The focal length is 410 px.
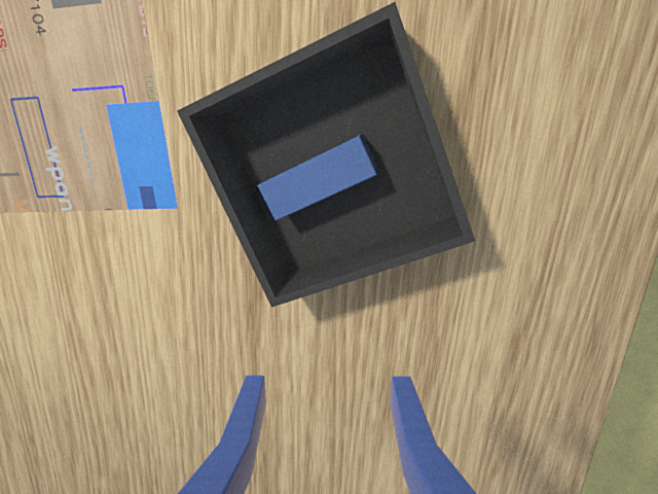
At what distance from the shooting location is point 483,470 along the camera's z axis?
41.5 centimetres

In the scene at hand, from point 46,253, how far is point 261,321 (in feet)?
0.750

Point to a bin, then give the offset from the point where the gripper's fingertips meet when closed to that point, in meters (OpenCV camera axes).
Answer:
(313,121), offset (-0.013, -0.148, 0.194)

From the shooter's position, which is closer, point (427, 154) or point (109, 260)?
point (427, 154)

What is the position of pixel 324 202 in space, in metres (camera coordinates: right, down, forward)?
(-0.004, -0.038, 0.352)

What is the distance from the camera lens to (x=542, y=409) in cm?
38.3

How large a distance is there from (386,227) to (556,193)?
13.5 centimetres

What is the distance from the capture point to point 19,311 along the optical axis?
445 millimetres

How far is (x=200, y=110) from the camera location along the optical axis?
0.951 ft

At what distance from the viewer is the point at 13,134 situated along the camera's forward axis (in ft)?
1.248

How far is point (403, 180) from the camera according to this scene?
1.101 ft

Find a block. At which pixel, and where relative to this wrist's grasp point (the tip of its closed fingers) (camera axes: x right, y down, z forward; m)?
[319,177], offset (-0.007, -0.100, 0.177)

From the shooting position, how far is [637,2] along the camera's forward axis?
10.94 inches

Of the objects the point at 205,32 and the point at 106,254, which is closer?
the point at 205,32

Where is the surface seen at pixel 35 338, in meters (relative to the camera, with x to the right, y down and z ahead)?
(-0.321, 0.100, 0.454)

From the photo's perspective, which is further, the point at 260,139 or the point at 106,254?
the point at 106,254

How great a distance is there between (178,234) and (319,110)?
0.570 feet

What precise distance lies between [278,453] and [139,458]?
17.3 centimetres

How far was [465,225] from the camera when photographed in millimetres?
284
